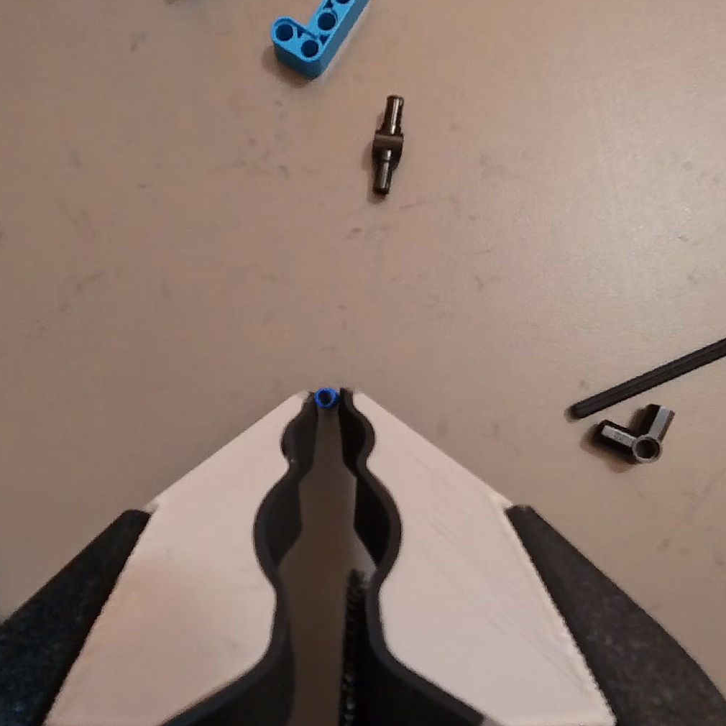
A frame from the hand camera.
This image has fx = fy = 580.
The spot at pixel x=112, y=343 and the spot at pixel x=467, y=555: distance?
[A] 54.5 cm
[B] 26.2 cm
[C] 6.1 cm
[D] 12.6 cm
[D]
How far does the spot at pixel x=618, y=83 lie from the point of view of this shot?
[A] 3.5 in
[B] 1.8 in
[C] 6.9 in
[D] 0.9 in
[C]
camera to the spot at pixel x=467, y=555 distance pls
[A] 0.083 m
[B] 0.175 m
[A]
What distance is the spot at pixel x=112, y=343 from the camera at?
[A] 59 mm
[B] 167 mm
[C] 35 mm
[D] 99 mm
[B]
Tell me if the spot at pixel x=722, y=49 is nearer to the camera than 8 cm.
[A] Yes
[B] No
[B]
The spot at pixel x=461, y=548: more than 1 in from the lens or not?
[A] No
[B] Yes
[B]
